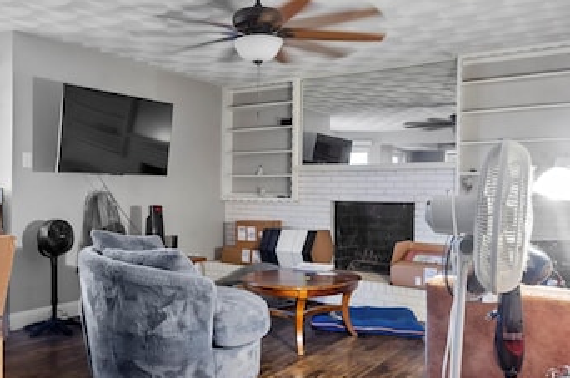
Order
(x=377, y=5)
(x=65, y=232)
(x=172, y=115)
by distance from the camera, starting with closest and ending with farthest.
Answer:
(x=377, y=5) → (x=65, y=232) → (x=172, y=115)

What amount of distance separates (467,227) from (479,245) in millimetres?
94

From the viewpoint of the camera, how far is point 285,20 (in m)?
3.32

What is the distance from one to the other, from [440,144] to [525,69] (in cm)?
101

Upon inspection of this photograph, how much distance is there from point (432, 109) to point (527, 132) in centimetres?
102

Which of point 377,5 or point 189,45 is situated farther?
point 189,45

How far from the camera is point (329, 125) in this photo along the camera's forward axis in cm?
644

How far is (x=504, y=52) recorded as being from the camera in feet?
16.2

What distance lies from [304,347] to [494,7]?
2.62m

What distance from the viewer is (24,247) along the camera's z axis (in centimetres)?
435

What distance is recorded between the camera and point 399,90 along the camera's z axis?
18.7 ft

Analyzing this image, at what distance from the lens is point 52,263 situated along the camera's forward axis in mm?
4281

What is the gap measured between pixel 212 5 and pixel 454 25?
1771 mm

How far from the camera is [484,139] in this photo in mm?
5147

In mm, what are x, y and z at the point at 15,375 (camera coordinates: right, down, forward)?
(-1576, 1090, 3283)

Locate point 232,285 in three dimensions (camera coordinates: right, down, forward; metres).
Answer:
(-0.46, 0.83, 4.95)

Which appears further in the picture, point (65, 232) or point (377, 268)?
point (377, 268)

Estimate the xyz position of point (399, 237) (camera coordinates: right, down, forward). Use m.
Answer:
(1.09, 0.46, 5.69)

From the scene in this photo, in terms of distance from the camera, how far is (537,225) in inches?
193

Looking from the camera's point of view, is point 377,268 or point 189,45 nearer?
point 189,45

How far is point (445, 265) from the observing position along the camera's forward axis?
175 cm

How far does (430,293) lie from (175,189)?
3838 millimetres

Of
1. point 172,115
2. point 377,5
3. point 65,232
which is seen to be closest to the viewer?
point 377,5
